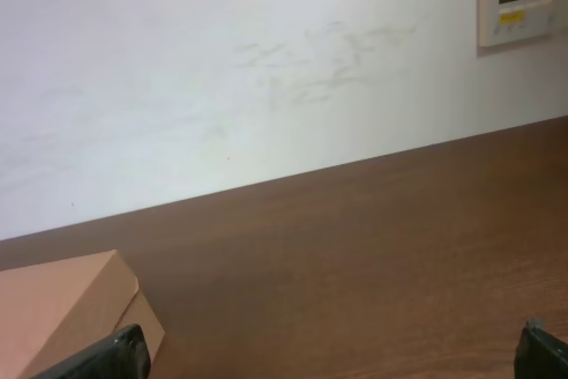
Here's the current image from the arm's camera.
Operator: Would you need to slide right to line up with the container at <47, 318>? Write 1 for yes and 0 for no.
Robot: 0
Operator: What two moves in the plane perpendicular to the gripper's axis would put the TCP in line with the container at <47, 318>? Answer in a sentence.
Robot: It's 18.3 cm to the left and 9.2 cm down.
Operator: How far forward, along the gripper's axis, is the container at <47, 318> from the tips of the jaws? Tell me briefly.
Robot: About 11.3 cm along the axis.
